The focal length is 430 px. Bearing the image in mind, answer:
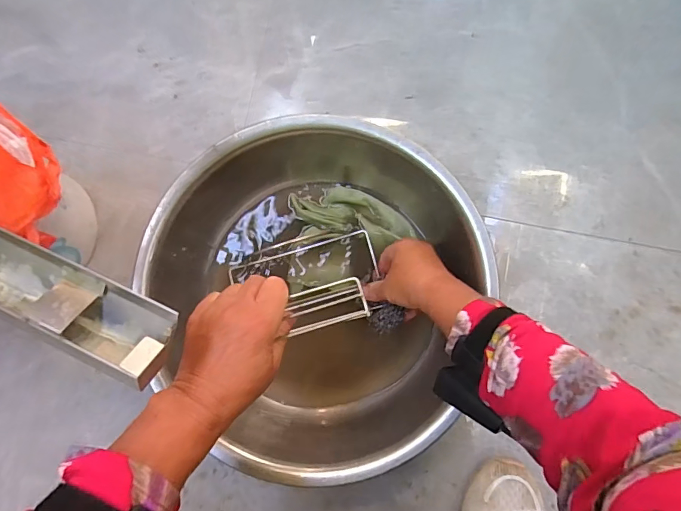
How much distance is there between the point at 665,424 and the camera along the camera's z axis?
0.241m

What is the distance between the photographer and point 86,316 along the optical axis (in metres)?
0.299

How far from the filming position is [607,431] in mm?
252

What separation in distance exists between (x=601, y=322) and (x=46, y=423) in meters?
0.736

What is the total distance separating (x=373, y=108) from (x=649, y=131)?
1.174 feet

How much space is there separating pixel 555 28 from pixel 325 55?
0.314 metres

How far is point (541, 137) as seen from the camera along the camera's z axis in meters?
0.568

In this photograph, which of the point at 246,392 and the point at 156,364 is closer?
the point at 156,364

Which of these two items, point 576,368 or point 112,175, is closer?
point 576,368

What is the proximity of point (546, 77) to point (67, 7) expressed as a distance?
2.260 feet

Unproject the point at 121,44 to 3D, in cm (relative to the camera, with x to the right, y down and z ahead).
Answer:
(-31.5, -30.4, 61.5)

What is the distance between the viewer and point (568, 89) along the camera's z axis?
1.889 feet

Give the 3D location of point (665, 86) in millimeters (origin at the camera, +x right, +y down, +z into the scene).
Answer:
(425, -222, 558)

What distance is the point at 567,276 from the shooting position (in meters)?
0.541

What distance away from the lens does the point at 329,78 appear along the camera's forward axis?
58.8cm

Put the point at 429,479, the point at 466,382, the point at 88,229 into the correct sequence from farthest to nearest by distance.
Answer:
the point at 88,229 → the point at 429,479 → the point at 466,382

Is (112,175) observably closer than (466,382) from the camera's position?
No

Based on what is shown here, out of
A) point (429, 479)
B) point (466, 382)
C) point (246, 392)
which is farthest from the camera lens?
point (429, 479)

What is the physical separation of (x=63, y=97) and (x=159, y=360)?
1.726ft

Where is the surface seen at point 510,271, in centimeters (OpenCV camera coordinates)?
(22.1, 2.1, 55.4)

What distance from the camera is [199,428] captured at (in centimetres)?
29.4

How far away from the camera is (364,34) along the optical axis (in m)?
0.589

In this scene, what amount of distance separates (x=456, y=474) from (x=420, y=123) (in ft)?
1.488
